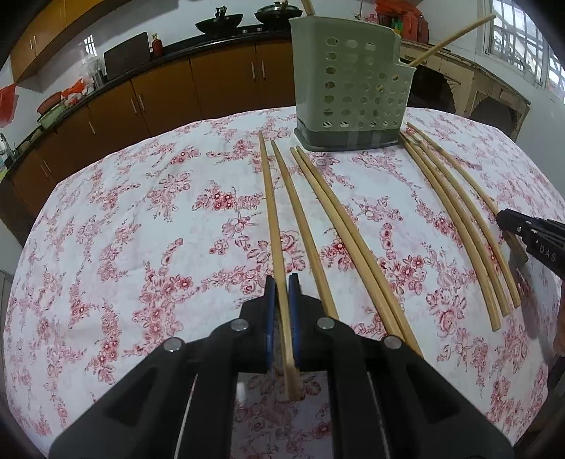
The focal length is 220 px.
Question: Let me know the depth of the chopstick seen at (274,226). In millimetres, please. A rough figure will do. Just the number.
Answer: 159

Question: Distance, the surface at (405,201) to the green holder seen at (348,85)? In millimetres, please. A rough figure will do. Just the number.
Answer: 122

Question: How much distance separates the camera from the surface at (192,168)? In millimetres, please. A rough figure will do. Just the number.
Answer: 220

